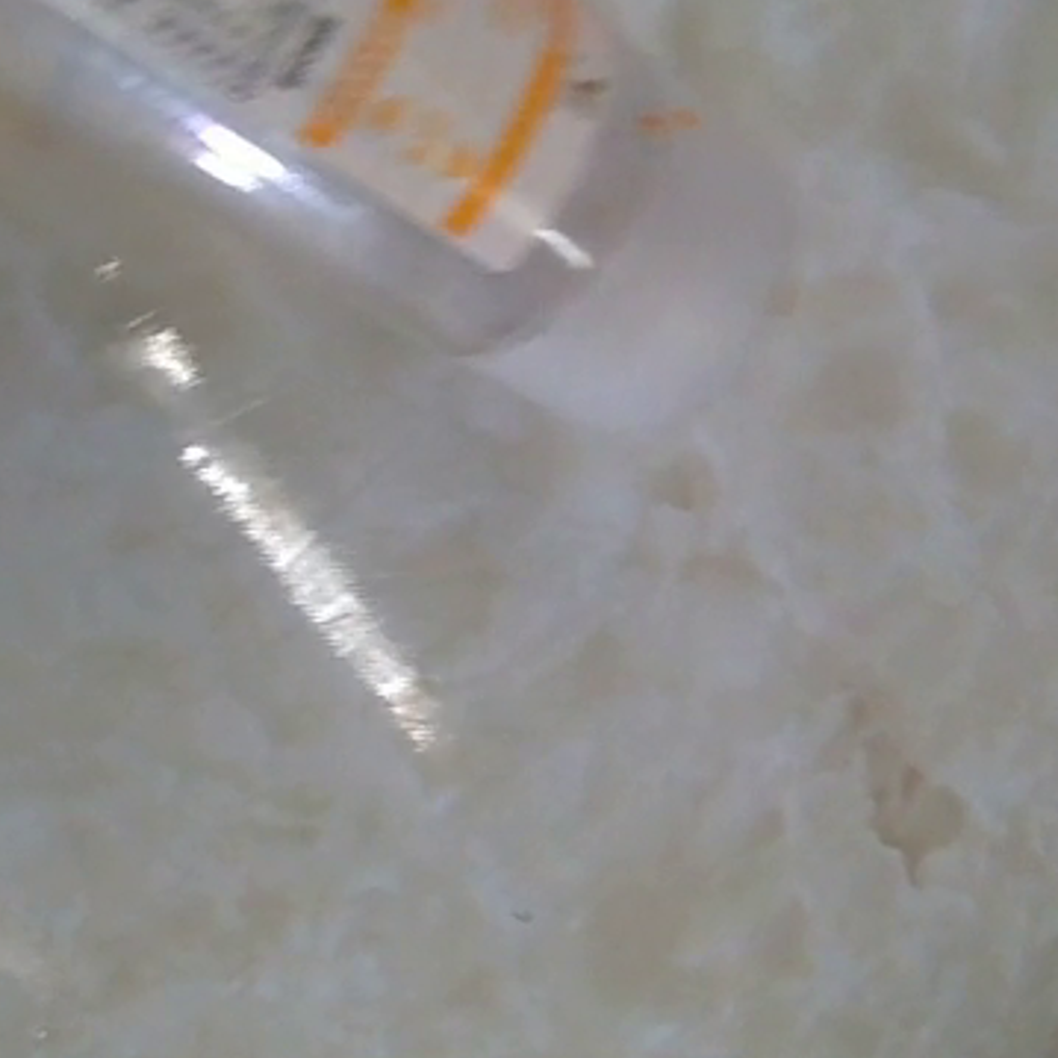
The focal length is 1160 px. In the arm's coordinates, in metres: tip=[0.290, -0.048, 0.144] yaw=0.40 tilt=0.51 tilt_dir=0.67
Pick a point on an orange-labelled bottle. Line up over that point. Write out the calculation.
Orange-labelled bottle: pixel (293, 45)
Where the gripper would land: (175, 406)
Offset right in the picture ≈ 0.006 m
Offset up in the picture ≈ 0.060 m
Picture right, in the arm's axes = (cos(yaw), sin(yaw)) = (cos(0.40), sin(0.40)) = (0.921, 0.389)
Picture up, in the arm's axes = (-sin(yaw), cos(yaw)) = (-0.389, 0.921)
Move = offset right × picture right + offset up × picture up = 0.006 × (0.921, 0.389) + 0.060 × (-0.389, 0.921) = (-0.018, 0.058) m
Target = tip + move = (0.290, -0.048) + (-0.018, 0.058) = (0.272, 0.010) m
Distance to move = √((-0.018)² + 0.058²) = 0.061 m
Already lined up (within 0.02 m)? 0.061 ≥ 0.02, so no
